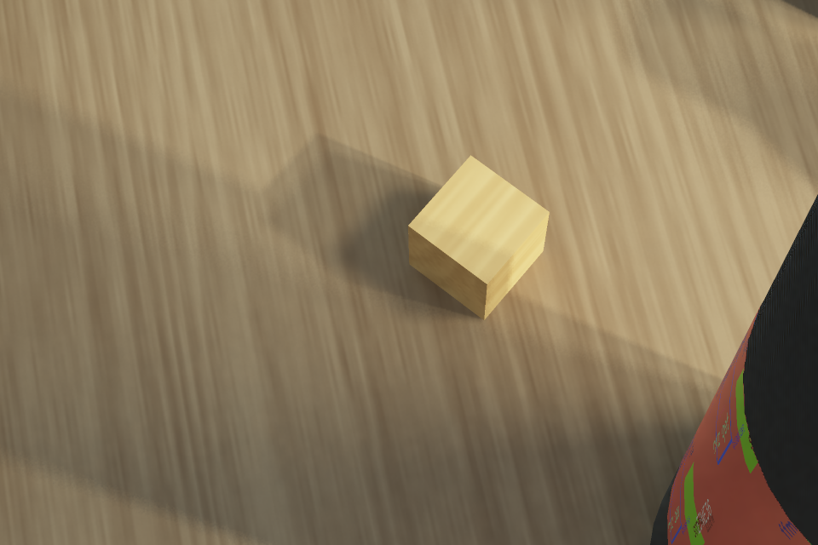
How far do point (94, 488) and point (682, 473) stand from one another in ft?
0.568

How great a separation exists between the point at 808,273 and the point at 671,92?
264mm

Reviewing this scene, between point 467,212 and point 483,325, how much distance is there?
3.8 centimetres

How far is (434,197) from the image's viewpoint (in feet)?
1.605

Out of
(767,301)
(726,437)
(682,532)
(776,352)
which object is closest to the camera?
(776,352)

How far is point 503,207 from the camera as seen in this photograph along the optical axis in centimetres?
48.8

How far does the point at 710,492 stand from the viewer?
1.232ft

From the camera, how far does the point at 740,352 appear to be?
13.82 inches

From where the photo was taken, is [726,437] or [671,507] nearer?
[726,437]

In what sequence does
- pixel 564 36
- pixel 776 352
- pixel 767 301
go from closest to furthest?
pixel 776 352 → pixel 767 301 → pixel 564 36

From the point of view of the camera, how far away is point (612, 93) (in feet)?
1.754

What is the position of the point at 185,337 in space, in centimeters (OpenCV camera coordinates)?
(-6.7, 2.0, 50.5)

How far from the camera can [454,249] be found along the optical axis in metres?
0.483

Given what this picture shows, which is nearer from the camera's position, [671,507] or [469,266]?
[671,507]

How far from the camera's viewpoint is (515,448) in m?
0.490

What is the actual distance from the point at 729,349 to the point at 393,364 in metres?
0.101

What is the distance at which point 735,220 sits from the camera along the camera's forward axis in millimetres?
517

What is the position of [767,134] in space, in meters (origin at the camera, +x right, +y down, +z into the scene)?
(0.113, -0.044, 0.528)

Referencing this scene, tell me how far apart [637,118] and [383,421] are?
5.04 inches

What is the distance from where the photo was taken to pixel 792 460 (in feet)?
1.007

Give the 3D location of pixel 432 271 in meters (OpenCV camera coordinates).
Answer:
(0.007, 0.000, 0.503)
